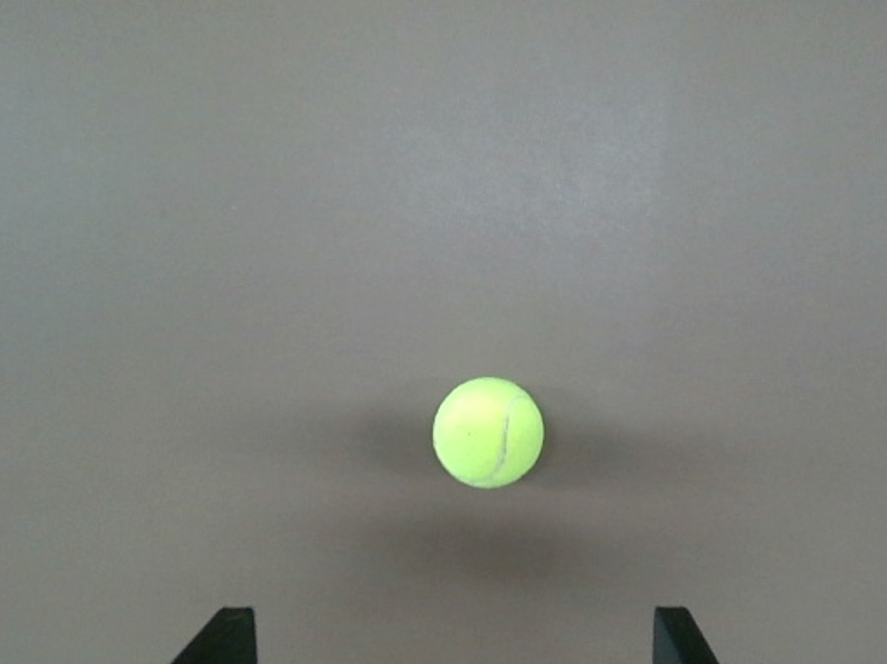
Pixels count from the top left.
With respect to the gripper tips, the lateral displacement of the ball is 0.4 centimeters right.
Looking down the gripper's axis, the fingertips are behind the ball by 21.9 centimeters.
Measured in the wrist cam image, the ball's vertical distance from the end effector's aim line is 0.5 centimeters up.
